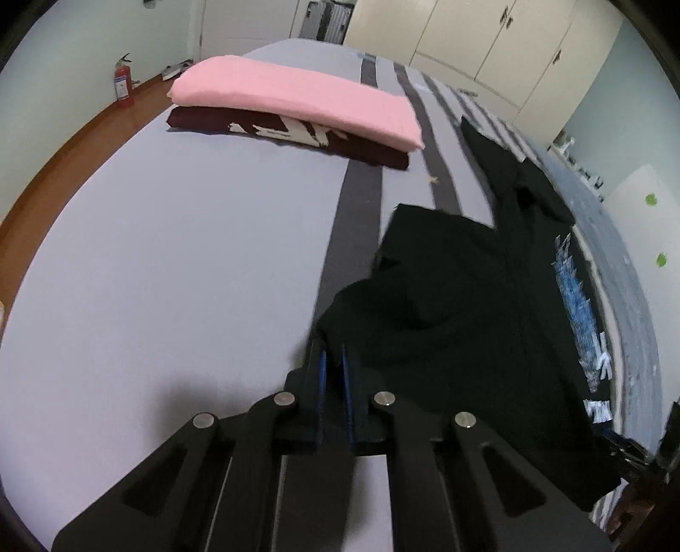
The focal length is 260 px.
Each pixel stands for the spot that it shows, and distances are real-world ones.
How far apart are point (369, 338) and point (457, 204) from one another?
0.208 m

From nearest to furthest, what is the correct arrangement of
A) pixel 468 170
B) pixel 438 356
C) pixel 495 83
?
1. pixel 438 356
2. pixel 468 170
3. pixel 495 83

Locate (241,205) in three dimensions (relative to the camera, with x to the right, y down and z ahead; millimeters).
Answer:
(-74, -57, 196)

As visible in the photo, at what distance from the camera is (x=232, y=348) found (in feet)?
0.465

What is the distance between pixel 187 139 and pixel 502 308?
359 millimetres

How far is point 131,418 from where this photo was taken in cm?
10.1

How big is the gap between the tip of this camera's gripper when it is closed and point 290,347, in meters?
0.034

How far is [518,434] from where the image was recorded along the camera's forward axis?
13.6 centimetres

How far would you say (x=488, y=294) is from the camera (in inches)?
7.59

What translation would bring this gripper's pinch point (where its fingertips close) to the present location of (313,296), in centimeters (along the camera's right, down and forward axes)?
(-1.3, -2.1, 4.1)

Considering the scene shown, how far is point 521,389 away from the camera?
6.19 inches

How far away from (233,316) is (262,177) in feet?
0.432

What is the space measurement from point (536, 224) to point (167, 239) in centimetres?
46.6

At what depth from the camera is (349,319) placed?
15.5cm

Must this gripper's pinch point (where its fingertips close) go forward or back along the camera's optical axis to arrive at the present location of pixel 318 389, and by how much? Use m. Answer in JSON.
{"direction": "back", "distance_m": 0.047}

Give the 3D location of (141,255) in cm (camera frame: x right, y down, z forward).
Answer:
(-14.1, -1.5, 15.3)

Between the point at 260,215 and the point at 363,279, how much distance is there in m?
0.093

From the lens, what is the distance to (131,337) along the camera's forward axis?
4.94 inches

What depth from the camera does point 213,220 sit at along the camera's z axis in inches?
7.20

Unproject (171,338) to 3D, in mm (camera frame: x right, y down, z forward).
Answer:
(-98, 38, 134)

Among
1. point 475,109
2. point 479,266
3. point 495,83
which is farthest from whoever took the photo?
point 495,83

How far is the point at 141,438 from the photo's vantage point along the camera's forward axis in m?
0.098

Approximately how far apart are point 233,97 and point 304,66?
1.132 ft

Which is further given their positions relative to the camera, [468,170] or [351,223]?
[468,170]

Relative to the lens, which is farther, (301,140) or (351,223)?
(301,140)

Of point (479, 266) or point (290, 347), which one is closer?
point (290, 347)

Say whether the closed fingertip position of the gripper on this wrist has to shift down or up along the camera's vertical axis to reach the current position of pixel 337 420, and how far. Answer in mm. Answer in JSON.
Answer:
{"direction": "down", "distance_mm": 46}
